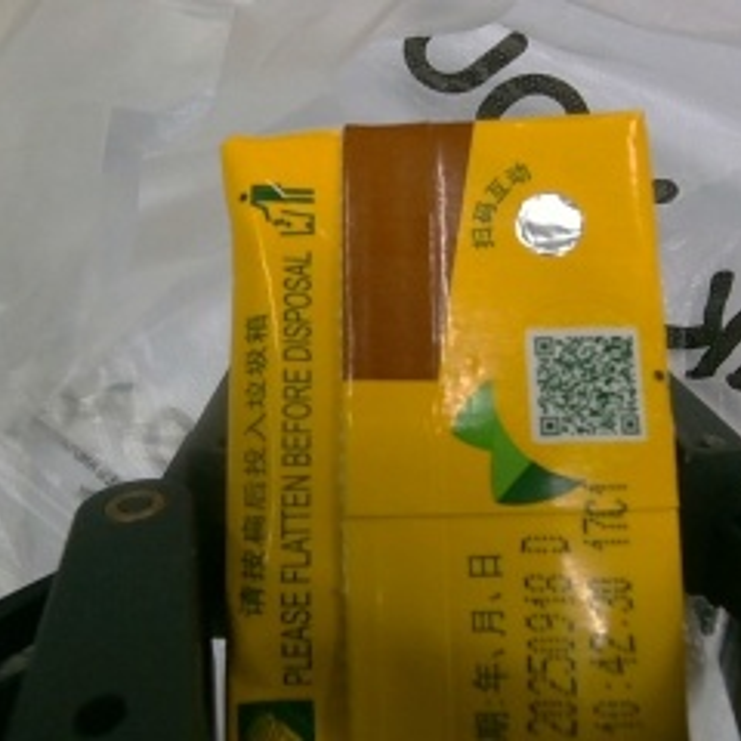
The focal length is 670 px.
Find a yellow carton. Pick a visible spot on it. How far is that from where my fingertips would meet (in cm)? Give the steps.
Where the fingertips would meet: at (453, 409), depth ≈ 11.2 cm
Yellow carton: at (477, 603), depth ≈ 4.8 cm
Ahead = object depth - fingertip depth = 4.8 - 11.2 = -6.4 cm
Right of the fingertips ≈ -0.3 cm
Down from the fingertips ≈ 1.0 cm
Straight-line distance = sqrt(ahead^2 + right^2 + down^2) = sqrt((-6.4)^2 + (-0.3)^2 + 1.0^2) = 6.5 cm
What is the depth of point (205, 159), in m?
0.166
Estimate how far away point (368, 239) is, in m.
0.051
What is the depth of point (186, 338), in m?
0.164
